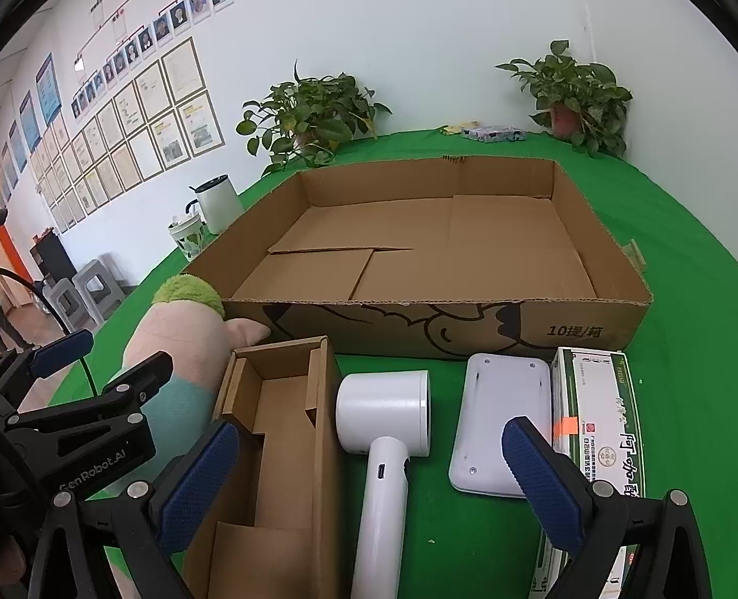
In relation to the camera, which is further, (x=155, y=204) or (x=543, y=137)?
(x=155, y=204)

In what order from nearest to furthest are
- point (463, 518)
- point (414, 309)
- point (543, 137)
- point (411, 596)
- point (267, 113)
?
point (411, 596), point (463, 518), point (414, 309), point (543, 137), point (267, 113)

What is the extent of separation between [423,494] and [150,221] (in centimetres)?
264.0

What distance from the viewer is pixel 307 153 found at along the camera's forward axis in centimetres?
107.9

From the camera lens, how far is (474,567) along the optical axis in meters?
0.12

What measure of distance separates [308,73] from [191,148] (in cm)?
87.4

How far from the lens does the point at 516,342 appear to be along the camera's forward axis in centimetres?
21.3

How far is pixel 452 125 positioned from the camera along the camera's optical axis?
1204 mm

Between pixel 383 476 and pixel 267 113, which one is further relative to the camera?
pixel 267 113

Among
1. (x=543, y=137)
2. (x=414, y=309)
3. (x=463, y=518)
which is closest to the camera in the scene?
(x=463, y=518)

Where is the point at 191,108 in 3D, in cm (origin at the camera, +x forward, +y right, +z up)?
(136.5, -99.4, 110.8)

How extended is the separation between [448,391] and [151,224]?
261.7cm

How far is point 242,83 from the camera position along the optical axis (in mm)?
1246

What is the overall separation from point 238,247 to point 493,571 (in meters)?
0.43

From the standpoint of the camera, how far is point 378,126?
4.234 ft

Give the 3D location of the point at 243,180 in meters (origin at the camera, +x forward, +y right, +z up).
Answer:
(1.630, -0.705, 0.689)

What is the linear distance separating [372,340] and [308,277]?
0.17 meters

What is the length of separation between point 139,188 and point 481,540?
2635 mm

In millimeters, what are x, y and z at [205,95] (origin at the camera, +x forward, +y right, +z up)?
(1308, -875, 1131)

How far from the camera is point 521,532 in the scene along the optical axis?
13.0 cm

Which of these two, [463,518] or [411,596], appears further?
[463,518]

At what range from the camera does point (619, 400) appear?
0.15 meters

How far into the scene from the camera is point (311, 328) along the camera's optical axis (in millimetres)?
249
